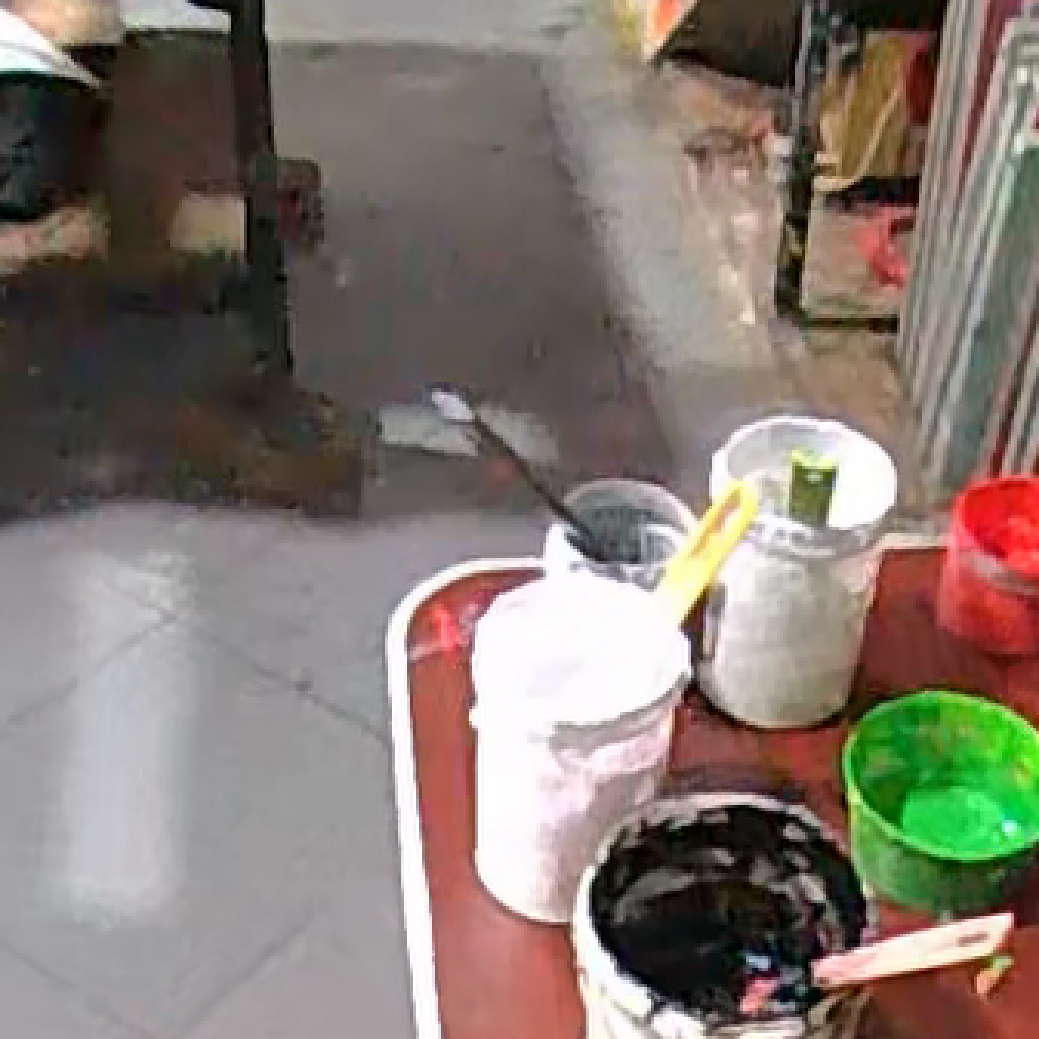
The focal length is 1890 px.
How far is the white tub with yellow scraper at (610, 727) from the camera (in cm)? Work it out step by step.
Opposite edges: (718, 500), (566, 923)
Actual size ~ 21.7 cm
Size in the image = sqrt((718 - 566)**2 + (923 - 500)**2) = 449 px
Depth = focal length * actual size / size in the image = 1890 * 21.7 / 449 = 91.3 cm
